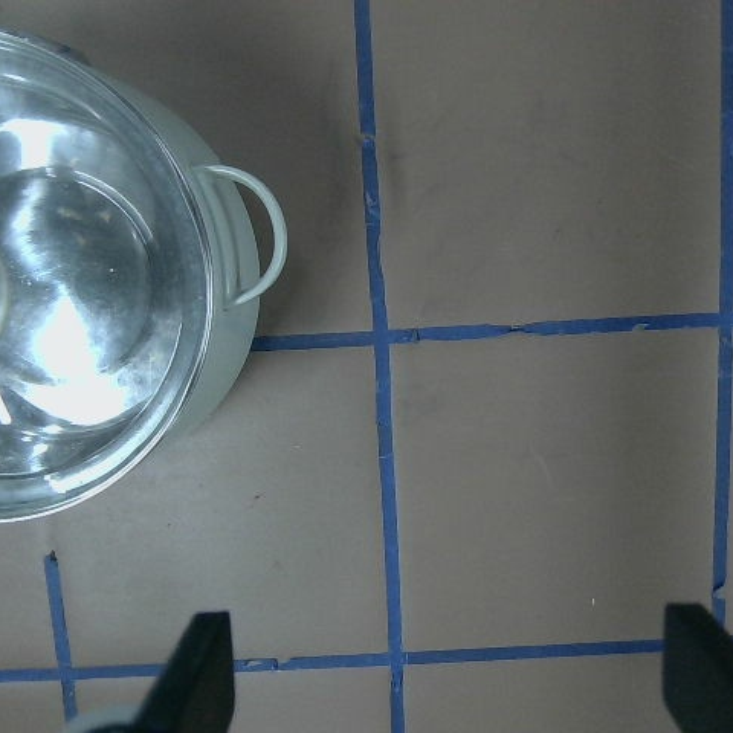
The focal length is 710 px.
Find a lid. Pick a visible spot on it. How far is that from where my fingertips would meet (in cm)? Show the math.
Where the fingertips would meet: at (443, 622), depth ≈ 16.0 cm
Lid: at (57, 281), depth ≈ 43.3 cm
Forward = object depth - fingertip depth = 43.3 - 16.0 = 27.3 cm
Right of the fingertips ≈ -21.5 cm
Down from the fingertips ≈ -10.9 cm
Straight-line distance = sqrt(forward^2 + right^2 + down^2) = sqrt(27.3^2 + (-21.5)^2 + (-10.9)^2) = 36.4 cm
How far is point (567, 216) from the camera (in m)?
0.478
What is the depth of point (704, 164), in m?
0.473
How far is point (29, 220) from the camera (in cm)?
43.0
